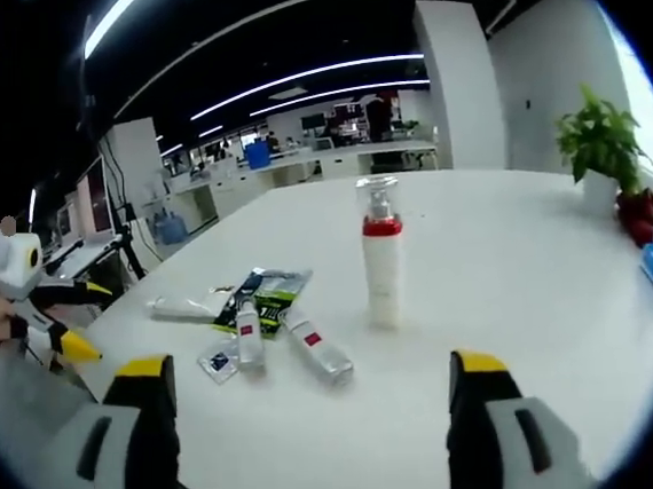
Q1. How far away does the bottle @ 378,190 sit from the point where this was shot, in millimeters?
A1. 205 mm

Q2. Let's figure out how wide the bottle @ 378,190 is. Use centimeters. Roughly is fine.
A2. 4 cm

